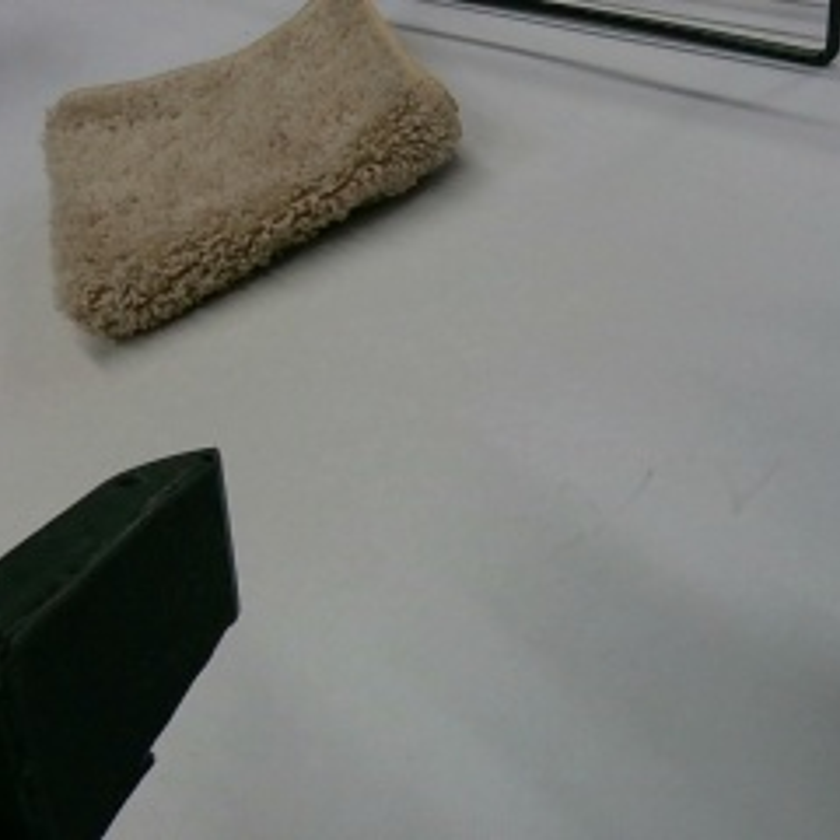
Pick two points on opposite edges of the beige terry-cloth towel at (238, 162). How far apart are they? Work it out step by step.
True span ≈ 12.8 cm
Endpoints: (55, 231), (438, 87)
Apparent span = √((438 - 55)² + (231 - 87)²) = 409 px
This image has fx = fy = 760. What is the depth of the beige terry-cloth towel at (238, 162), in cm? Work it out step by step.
Distance from the camera = focal length × true span / apparent span = 760 × 12.8 / 409 = 23.8 cm
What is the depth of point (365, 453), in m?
0.177
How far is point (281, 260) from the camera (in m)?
0.230
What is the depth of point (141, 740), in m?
0.072
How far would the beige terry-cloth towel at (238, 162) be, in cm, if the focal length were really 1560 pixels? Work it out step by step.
Distance from the camera = focal length × true span / apparent span = 1560 × 12.8 / 409 = 48.8 cm
